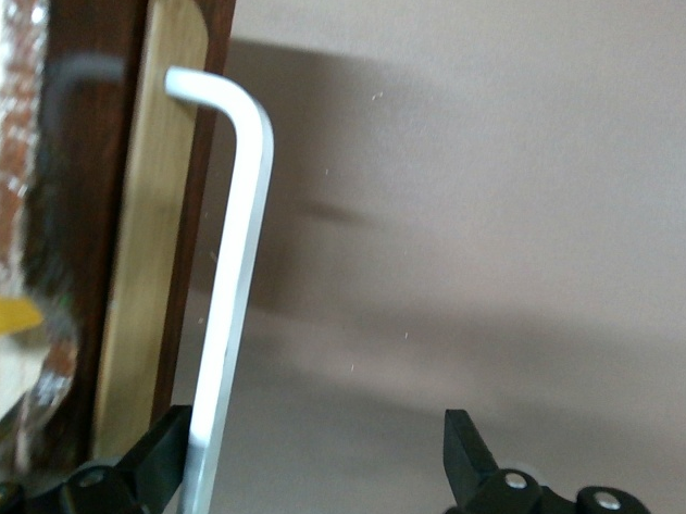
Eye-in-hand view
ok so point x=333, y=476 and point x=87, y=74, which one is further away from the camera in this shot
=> Point x=333, y=476
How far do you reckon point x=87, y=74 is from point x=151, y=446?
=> Roughly 10.1 cm
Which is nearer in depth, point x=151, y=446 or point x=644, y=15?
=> Point x=151, y=446
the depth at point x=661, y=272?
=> Roughly 24.1 cm
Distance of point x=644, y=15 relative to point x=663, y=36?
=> Roughly 1.6 cm
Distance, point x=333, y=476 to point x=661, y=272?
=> Roughly 24.6 cm
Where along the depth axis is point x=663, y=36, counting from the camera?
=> Roughly 22.8 cm
